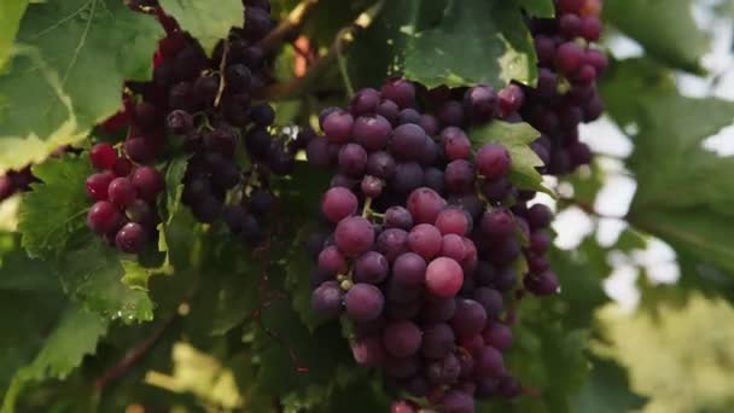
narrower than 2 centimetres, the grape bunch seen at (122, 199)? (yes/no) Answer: no
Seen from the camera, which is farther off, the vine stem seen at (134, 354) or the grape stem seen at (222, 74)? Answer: The farther one is the vine stem.
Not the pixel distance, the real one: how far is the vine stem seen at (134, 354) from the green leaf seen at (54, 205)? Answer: My estimate is 20.3 centimetres.
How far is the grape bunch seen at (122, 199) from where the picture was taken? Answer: 58.8 centimetres from the camera.
